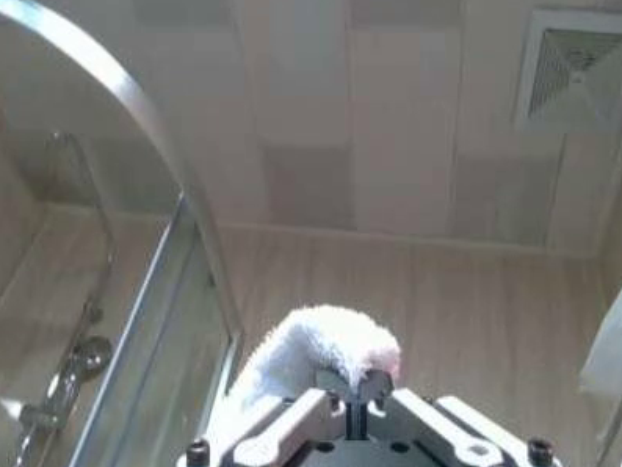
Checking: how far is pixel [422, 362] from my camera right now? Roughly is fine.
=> ~1.5 meters.
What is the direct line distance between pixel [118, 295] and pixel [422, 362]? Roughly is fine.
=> ~1.0 meters.
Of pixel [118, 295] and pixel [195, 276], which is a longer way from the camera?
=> Pixel [118, 295].
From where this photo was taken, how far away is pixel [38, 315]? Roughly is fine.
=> ~1.7 meters.
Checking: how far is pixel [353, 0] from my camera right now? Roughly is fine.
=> ~1.3 meters.
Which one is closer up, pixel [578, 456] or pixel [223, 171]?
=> Pixel [578, 456].
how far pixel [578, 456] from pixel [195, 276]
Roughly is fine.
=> ~1.1 meters.
